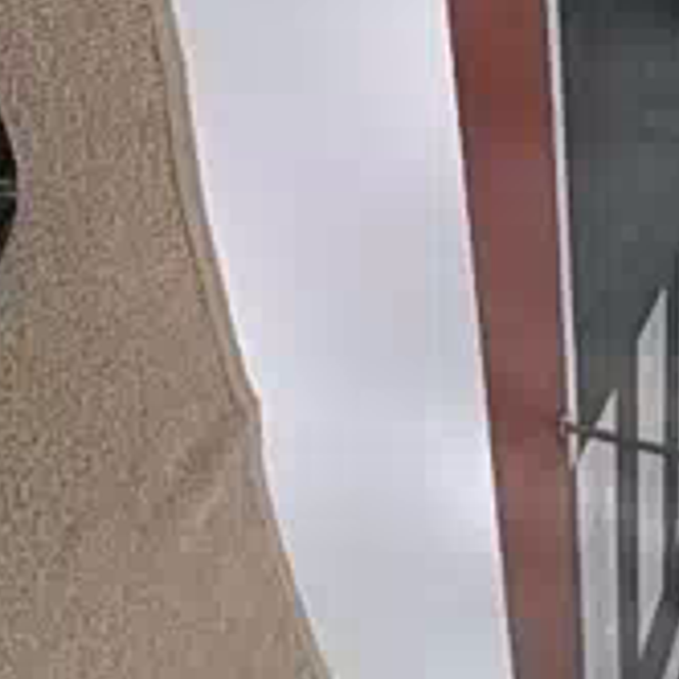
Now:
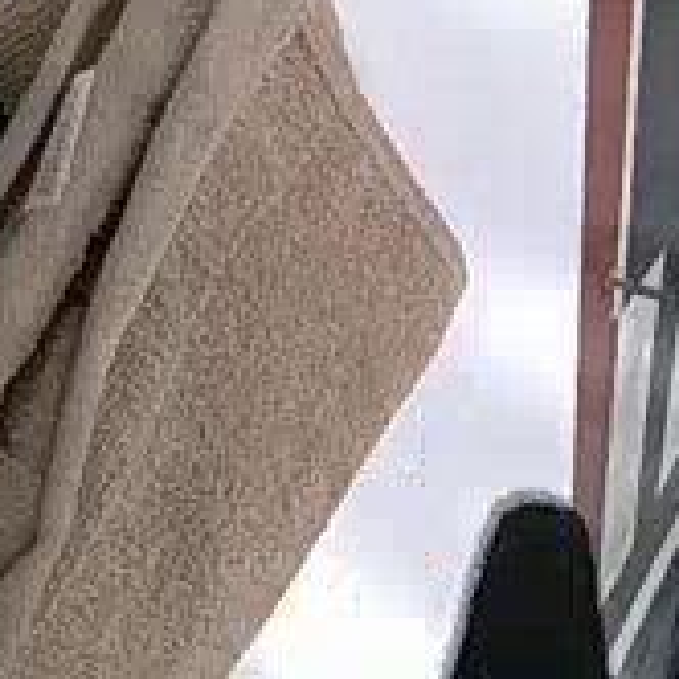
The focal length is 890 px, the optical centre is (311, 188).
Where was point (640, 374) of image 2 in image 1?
[605, 522]
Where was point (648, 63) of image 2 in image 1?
[576, 205]
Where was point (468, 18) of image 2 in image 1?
[314, 170]
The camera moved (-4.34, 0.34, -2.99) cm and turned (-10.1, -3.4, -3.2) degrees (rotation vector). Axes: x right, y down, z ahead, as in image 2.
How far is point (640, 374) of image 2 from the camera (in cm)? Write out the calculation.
In image 1: (605, 522)
Lens distortion: small
Without the rotation = (605, 522) rotated by (10.1, 3.4, 3.2) degrees = (634, 374)
Parallax in x = 634 - 640 = -6 px, too small to triangulate
Estimated depth ≈ 434.3 cm
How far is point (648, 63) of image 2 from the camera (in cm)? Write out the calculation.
In image 1: (576, 205)
Lens distortion: small
Without the rotation = (576, 205) rotated by (10.1, 3.4, 3.2) degrees = (641, 63)
Parallax in x = 641 - 648 = -7 px, too small to triangulate
Estimated depth ≈ 331.6 cm
